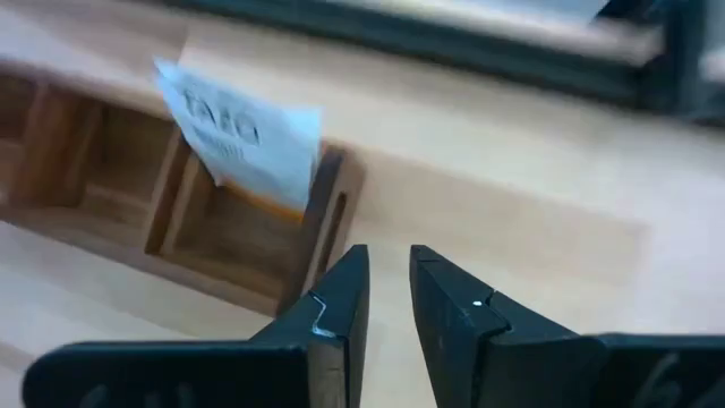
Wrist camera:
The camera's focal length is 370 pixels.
- Which is farther away in this picture, the point at (x=692, y=104) or the white tea sachet at (x=244, y=129)?
- the point at (x=692, y=104)
- What's the range from the camera to the point at (x=414, y=326) (millimetres)?
- around 195 mm
- is the point at (x=359, y=60) further away than 300 mm from cam
- no
- Do you think the point at (x=570, y=84) or the point at (x=696, y=96) is closer to the camera?
- the point at (x=696, y=96)
- Estimate, in the real 3D scene, the distance from the point at (x=692, y=104) to the white tea sachet at (x=244, y=129). [millimetres]
- around 190 mm
- At what distance from the camera does the point at (x=495, y=101) appear (millimetres)?
- around 198 mm
- Not the pixel distance, the real one: how far is the point at (x=359, y=60) from the point at (x=51, y=187) (millimetres)?
- around 182 mm
- Tell me the distance between the camera and the point at (x=51, y=187). [millimetres]
- around 196 mm
